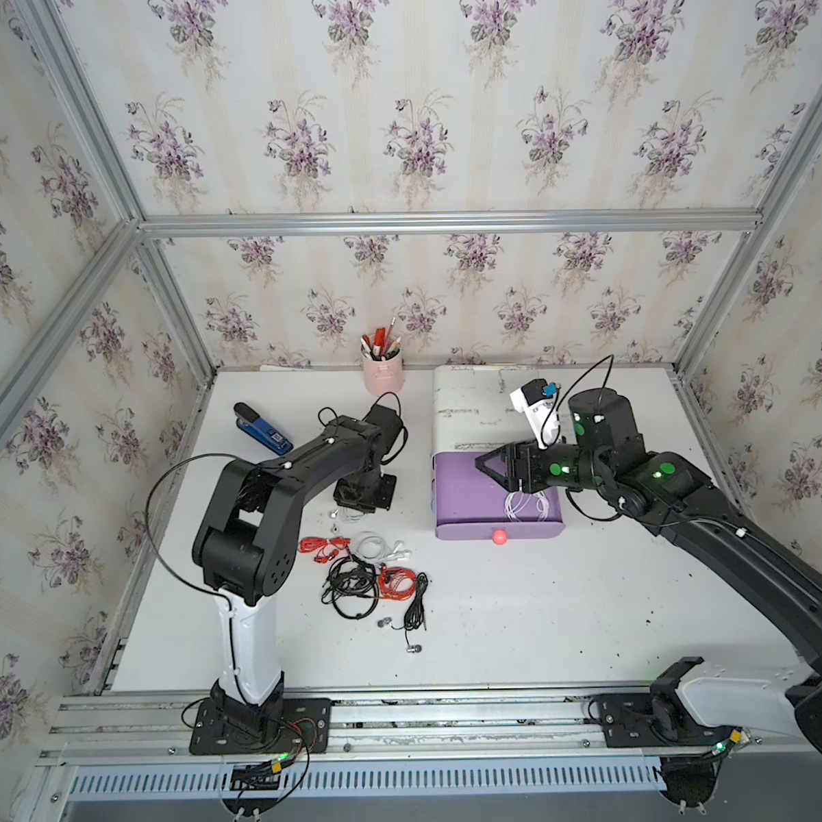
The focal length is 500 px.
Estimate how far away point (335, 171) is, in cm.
91.7
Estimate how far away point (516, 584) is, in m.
0.90
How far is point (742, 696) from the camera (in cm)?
54.8
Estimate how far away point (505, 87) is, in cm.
82.0
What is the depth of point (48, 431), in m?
0.76
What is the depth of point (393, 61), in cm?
79.7
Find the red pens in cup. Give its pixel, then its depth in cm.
(378, 346), 113.7 cm
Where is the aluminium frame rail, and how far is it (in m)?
(152, 226), 0.953 m
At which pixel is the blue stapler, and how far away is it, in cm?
(248, 420), 107.5 cm
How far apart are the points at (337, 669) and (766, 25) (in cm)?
122.5
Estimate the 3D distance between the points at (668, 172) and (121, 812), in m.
1.75
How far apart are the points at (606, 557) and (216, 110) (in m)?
1.03
